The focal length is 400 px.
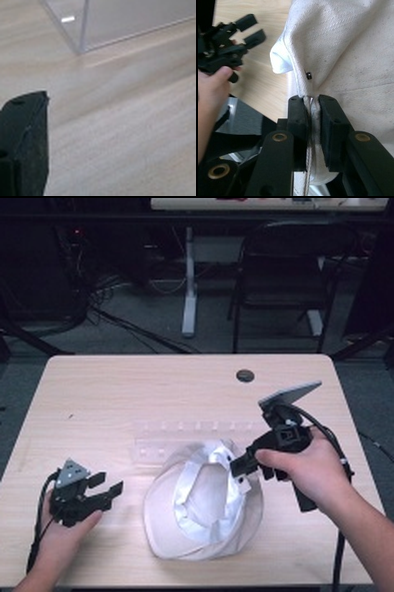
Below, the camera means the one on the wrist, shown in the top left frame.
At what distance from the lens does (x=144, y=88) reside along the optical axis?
7.03 inches

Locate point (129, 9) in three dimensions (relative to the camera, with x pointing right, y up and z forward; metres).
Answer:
(0.014, 0.039, 0.177)

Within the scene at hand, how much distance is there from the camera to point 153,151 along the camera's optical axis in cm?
15.9

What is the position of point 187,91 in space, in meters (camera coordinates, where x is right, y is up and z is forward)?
(0.041, 0.003, 0.180)

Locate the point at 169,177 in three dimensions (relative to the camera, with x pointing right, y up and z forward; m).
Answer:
(0.028, -0.031, 0.152)

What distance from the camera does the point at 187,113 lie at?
0.173m

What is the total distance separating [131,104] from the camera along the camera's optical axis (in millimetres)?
172

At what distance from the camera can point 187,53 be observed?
7.70 inches

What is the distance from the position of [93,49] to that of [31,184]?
11.0 cm

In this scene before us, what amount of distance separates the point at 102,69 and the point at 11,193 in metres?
0.111

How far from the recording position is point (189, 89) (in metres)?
0.181

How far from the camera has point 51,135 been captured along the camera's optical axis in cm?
15.8

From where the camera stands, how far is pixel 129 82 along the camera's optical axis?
17.9 cm

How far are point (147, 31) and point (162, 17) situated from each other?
1.0cm

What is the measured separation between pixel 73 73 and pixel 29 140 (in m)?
0.093

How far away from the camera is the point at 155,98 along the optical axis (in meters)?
0.175

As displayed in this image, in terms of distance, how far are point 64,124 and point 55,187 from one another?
0.028 meters

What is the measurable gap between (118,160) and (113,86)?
1.48 inches
